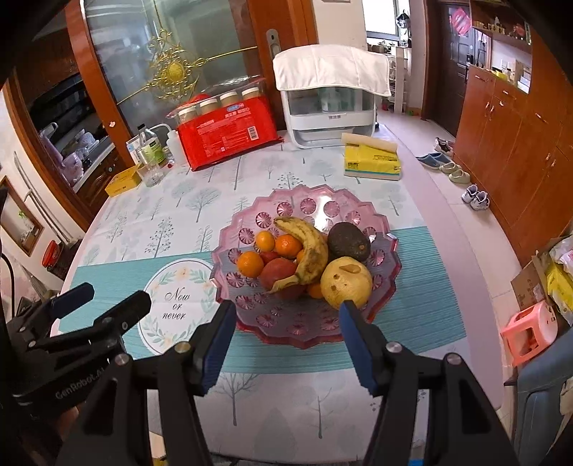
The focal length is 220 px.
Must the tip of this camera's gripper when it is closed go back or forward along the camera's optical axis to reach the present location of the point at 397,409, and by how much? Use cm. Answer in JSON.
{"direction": "back", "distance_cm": 8.1}

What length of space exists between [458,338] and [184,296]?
1.572 feet

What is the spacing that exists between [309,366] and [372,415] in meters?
0.12

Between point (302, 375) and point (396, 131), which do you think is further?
point (396, 131)

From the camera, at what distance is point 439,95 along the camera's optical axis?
1.88 m

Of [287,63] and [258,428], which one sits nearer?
[258,428]

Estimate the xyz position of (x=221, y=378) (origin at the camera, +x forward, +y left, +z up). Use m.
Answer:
(0.275, 0.099, -0.197)

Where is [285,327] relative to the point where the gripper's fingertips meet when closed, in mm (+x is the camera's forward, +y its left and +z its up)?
(138, 4, -66)

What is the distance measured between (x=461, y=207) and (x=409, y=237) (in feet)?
4.87

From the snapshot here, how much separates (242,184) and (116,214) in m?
0.49

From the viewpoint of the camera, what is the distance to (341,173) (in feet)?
1.66

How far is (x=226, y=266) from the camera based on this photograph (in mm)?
326

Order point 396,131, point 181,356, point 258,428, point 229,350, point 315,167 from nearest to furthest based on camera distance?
point 181,356, point 258,428, point 229,350, point 315,167, point 396,131

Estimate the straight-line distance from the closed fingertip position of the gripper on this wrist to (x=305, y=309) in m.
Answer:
0.19

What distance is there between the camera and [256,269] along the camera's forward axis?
1.062 ft

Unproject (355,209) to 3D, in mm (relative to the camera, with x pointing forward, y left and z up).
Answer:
(356, -116, 62)

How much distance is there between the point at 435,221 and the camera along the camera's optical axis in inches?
15.01

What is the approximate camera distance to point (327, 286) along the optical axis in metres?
0.26

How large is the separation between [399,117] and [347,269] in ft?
10.10

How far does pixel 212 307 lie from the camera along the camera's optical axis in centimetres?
34.9

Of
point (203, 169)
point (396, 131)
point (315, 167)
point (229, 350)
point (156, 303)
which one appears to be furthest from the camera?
point (396, 131)

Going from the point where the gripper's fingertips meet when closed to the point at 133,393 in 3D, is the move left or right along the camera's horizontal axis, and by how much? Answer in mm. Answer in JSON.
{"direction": "left", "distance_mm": 58}

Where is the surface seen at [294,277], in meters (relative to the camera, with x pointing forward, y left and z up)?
(0.279, -0.009, -0.039)

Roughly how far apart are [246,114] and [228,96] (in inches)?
3.49

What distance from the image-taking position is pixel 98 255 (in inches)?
19.04

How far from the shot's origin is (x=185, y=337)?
0.32 m

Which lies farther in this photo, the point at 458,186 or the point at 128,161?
the point at 458,186
